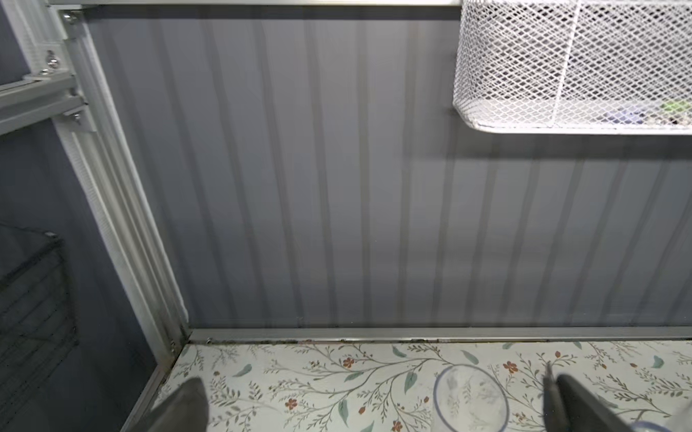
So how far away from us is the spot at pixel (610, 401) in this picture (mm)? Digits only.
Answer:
442
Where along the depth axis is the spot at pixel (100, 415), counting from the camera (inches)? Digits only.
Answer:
19.2
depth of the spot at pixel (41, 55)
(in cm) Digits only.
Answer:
37.9
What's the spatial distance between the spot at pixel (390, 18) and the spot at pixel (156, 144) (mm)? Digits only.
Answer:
329
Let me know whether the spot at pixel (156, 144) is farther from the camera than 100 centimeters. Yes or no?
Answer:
No
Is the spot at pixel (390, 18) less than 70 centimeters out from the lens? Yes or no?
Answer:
Yes
